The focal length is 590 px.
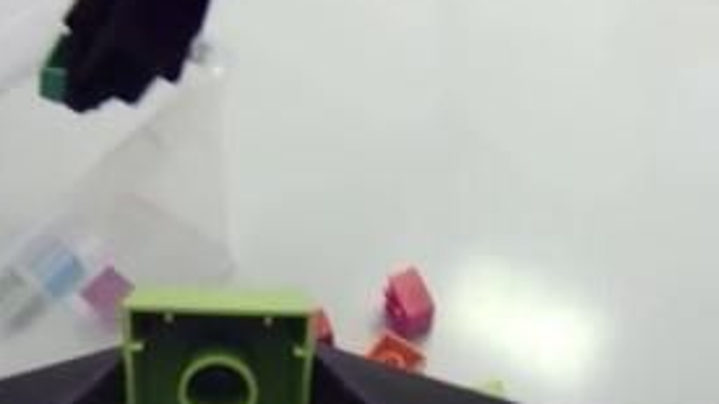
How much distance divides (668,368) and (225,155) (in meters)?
0.383

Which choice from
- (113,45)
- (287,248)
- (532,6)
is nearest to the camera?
(113,45)

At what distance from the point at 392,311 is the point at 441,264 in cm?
5.7

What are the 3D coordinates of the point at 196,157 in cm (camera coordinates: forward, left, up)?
(31.6, 8.9, 2.5)

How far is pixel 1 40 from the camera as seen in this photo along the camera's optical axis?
1.082ft

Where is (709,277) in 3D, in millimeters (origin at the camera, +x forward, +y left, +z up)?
(388, -269, -54)

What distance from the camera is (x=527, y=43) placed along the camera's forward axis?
0.564 metres

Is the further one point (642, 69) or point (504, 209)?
point (642, 69)

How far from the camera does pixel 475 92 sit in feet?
1.705

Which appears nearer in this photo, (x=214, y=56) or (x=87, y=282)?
(x=87, y=282)

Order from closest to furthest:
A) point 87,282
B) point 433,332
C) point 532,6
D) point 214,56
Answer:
point 87,282
point 214,56
point 433,332
point 532,6

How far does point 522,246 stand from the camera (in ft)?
1.365

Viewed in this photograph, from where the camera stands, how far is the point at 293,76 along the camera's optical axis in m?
0.547

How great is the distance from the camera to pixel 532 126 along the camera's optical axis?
491 millimetres

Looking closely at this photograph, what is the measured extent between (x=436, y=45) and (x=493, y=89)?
82 millimetres

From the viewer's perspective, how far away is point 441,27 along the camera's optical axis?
58.8cm

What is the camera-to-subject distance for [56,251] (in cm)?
23.2

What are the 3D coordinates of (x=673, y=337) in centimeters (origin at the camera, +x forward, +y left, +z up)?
(36.2, -22.3, -9.0)

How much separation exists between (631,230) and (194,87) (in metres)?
0.333

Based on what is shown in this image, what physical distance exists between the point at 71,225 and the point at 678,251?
409mm

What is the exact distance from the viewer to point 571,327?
37.4 centimetres

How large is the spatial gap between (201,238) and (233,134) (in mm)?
166

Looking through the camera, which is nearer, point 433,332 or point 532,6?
point 433,332
